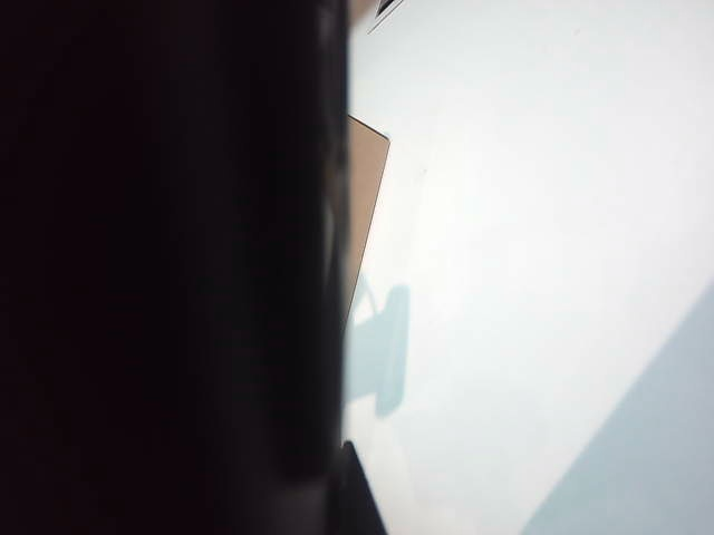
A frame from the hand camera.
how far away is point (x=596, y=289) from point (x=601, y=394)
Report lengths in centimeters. 4.3cm
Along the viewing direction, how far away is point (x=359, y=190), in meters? 0.402m
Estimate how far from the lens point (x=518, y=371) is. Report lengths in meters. 0.223m
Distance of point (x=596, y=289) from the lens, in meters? 0.206m
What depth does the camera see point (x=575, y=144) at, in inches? 9.8in
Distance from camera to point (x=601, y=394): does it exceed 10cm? yes
